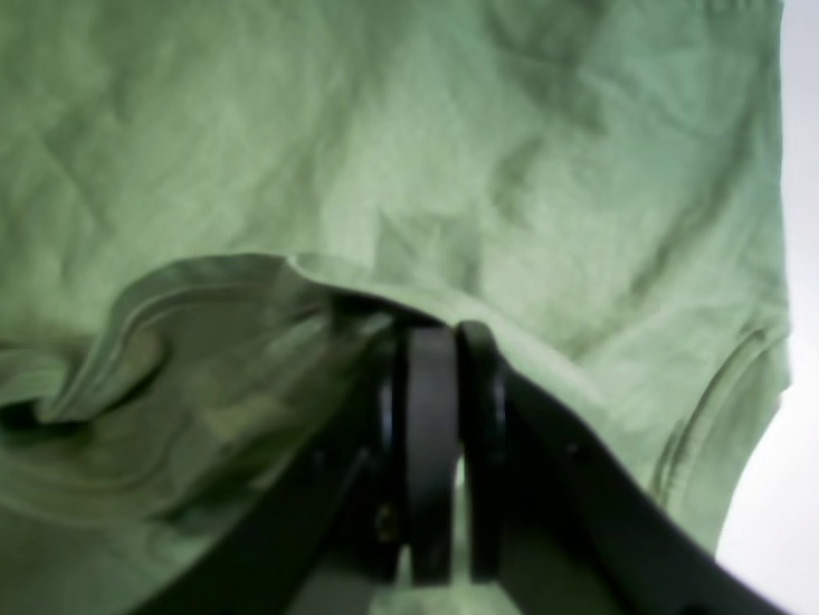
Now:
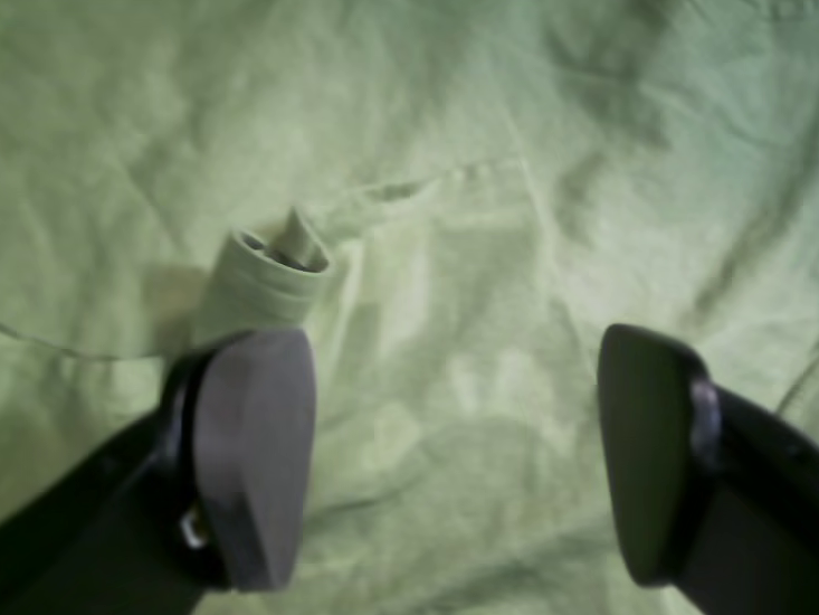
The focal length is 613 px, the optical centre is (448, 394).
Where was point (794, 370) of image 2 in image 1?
[722, 352]
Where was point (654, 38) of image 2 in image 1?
[593, 25]
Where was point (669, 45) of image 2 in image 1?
[608, 33]
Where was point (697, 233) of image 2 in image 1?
[632, 219]
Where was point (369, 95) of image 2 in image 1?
[304, 70]
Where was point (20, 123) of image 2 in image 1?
out of view
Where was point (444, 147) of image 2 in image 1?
[382, 126]
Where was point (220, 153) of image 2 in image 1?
[146, 125]
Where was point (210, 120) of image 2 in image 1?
[135, 89]
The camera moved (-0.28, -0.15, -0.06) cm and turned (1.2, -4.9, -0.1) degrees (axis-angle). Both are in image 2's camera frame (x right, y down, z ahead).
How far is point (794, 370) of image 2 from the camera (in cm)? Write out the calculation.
In image 1: (722, 352)
Lens distortion: small
With the camera's turn undone = (722, 352) rotated by (-1.2, 4.9, 0.1) degrees = (787, 364)
Shift in x = 787 - 794 = -7 px, too small to triangulate
Depth ≈ 21.8 cm
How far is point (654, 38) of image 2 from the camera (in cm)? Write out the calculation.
In image 1: (593, 25)
Lens distortion: small
With the camera's turn undone = (593, 25) rotated by (-1.2, 4.9, 0.1) degrees = (648, 34)
Shift in x = 648 - 654 = -6 px, too small to triangulate
Depth ≈ 23.0 cm
